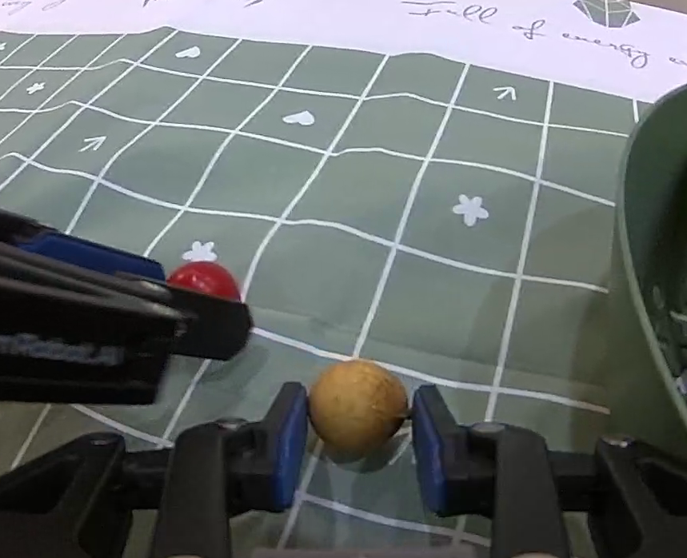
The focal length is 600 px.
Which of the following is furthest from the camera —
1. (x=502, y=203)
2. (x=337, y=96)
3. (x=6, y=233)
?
(x=337, y=96)

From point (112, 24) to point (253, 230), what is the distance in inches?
10.44

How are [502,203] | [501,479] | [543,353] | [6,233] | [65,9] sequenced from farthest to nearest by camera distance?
[65,9] → [502,203] → [543,353] → [6,233] → [501,479]

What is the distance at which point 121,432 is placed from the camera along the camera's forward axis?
0.183 metres

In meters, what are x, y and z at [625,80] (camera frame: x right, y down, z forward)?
(0.161, -0.113, 0.301)

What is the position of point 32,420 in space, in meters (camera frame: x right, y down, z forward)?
(-0.109, 0.050, 0.186)

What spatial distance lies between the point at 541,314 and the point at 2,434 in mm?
195

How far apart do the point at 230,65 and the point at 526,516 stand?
31.3cm

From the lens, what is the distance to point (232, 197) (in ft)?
0.821

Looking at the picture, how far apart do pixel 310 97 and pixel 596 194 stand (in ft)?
0.493

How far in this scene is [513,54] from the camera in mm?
321

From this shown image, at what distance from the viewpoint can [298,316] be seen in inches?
8.20

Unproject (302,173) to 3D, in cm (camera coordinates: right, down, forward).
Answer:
(-1.8, -4.5, 25.6)

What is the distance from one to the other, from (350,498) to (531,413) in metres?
0.061

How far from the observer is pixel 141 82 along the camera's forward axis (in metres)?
0.321

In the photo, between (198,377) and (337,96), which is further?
(337,96)

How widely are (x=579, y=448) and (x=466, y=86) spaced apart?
20.0 centimetres

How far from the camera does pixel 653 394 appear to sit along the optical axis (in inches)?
3.94

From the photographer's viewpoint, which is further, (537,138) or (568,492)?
(537,138)

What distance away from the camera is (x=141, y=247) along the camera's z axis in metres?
0.236

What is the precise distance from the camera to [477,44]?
330 millimetres

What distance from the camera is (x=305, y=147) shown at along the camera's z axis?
0.883ft
